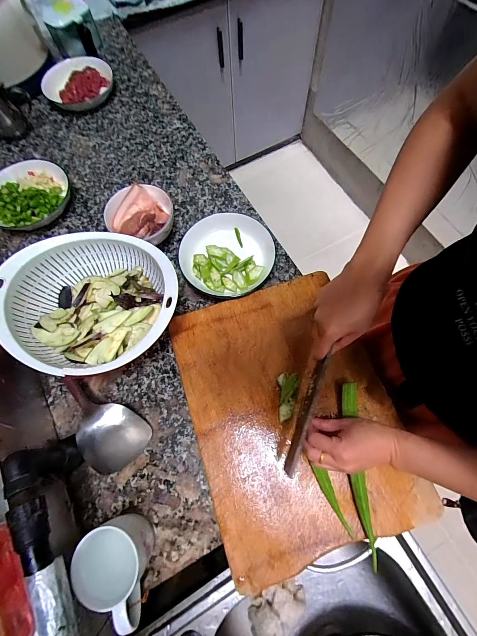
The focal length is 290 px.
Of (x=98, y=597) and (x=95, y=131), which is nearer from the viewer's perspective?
(x=98, y=597)

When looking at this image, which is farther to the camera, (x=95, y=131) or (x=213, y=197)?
(x=95, y=131)

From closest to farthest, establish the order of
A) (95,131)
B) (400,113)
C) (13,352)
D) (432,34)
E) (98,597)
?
(98,597) < (13,352) < (95,131) < (432,34) < (400,113)

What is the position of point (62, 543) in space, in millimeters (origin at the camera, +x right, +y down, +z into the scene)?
(-230, 295, 378)

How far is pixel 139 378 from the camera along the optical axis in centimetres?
48.2

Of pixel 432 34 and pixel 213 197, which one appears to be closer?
pixel 213 197

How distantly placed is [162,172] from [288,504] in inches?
26.16

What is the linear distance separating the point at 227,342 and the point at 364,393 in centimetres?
22.7

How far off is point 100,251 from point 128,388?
24.0 cm

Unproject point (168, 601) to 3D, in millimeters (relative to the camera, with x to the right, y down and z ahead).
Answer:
(-97, 392, 399)

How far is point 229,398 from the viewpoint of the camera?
0.45m

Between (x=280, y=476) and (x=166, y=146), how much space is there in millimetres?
699

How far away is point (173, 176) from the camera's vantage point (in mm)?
627

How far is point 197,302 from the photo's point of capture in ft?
1.72

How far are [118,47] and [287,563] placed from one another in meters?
1.20

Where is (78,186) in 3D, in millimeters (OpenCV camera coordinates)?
(-347, -284, 625)

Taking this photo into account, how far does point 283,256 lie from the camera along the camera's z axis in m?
0.55

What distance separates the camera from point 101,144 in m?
0.67

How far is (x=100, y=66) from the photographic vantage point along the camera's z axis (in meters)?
0.72

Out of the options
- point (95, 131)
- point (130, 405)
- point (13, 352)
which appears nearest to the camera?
point (13, 352)

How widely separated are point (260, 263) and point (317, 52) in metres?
1.23

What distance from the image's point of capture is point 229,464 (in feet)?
1.37

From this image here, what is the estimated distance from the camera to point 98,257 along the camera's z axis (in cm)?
50.4
